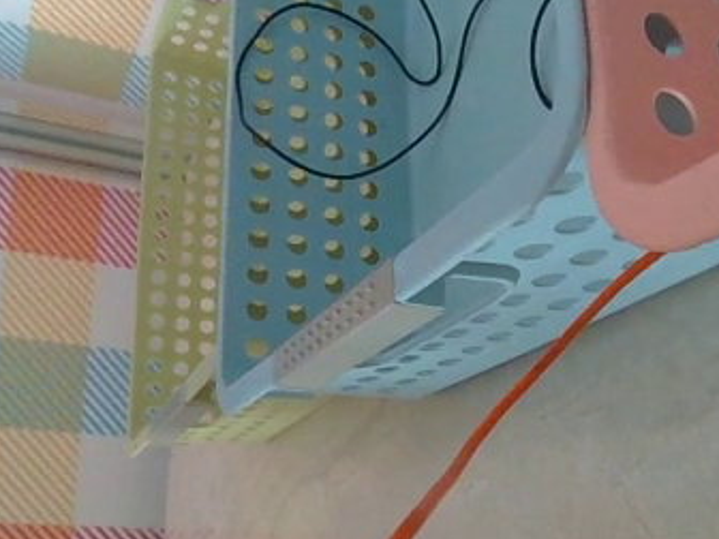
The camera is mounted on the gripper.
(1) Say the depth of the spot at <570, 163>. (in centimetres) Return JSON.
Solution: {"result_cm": 14.4}
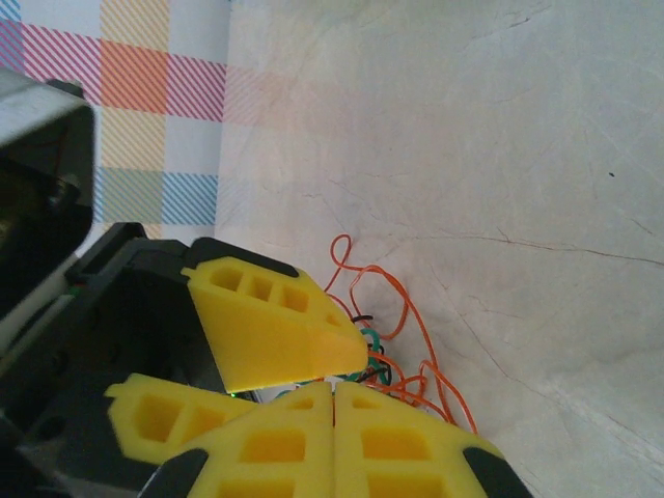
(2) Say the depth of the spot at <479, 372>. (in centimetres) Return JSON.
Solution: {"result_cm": 16.5}
